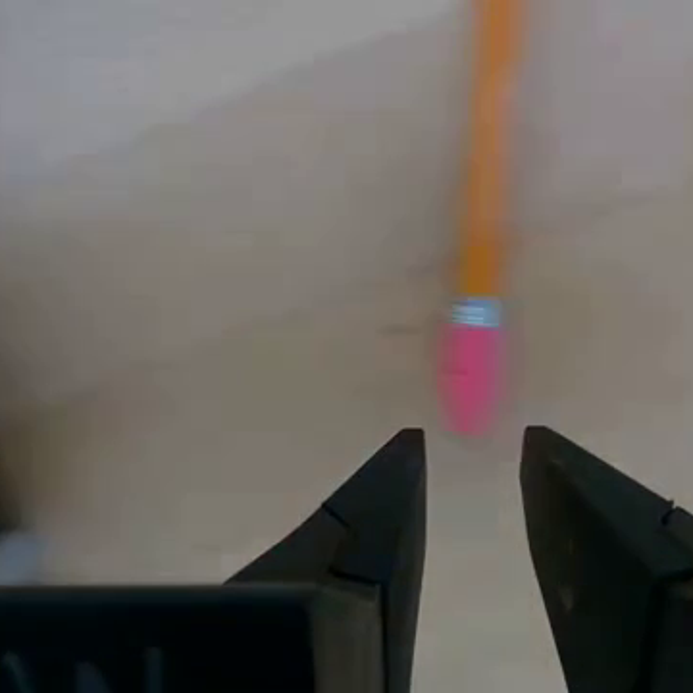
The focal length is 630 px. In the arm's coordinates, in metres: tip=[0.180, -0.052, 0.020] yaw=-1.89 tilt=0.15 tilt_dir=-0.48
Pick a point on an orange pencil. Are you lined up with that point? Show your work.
Orange pencil: at (472, 339)
Going straight down, the gripper lands at: (453, 411)
Offset right in the picture ≈ 0.003 m
Offset up in the picture ≈ 0.016 m
Picture right, in the arm's axes = (cos(yaw), sin(yaw)) = (cos(-1.89), sin(-1.89)) = (-0.314, -0.949)
Picture up, in the arm's axes = (-sin(yaw), cos(yaw)) = (0.949, -0.314)
Move = offset right × picture right + offset up × picture up = 0.003 × (-0.314, -0.949) + 0.016 × (0.949, -0.314) = (0.014, -0.008) m
Target = tip + move = (0.180, -0.052) + (0.014, -0.008) = (0.194, -0.060) m
Length of the move = √(0.014² + (-0.008)²) = 0.016 m
Lined up (within 0.02 m)? 0.016 < 0.02, so yes
